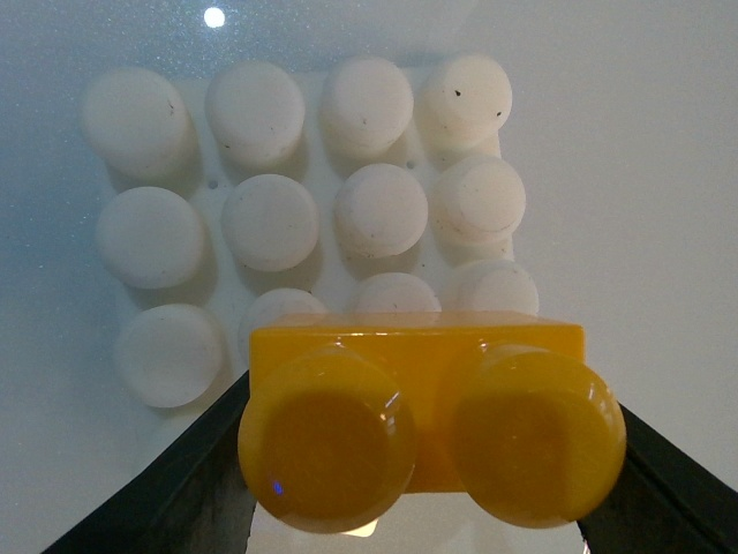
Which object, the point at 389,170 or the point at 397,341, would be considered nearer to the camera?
the point at 397,341

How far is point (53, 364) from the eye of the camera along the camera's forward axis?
0.439 feet

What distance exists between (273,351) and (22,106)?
12.1 cm

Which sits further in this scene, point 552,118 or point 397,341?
point 552,118

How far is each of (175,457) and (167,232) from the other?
67 mm

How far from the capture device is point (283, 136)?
4.87 inches

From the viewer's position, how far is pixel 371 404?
0.062 metres

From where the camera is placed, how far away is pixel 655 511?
67 mm

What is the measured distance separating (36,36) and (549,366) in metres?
0.164

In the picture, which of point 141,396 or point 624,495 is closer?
point 624,495

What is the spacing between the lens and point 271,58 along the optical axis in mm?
145

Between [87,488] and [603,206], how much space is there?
0.194 meters

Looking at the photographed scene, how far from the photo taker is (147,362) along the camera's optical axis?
11.9cm

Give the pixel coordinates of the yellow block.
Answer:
(429, 426)

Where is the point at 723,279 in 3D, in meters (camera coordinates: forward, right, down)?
(0.175, 0.136, -0.001)

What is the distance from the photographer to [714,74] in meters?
0.174

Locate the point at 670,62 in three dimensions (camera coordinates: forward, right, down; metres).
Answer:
(0.171, 0.113, -0.083)

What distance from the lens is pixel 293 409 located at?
2.42 inches
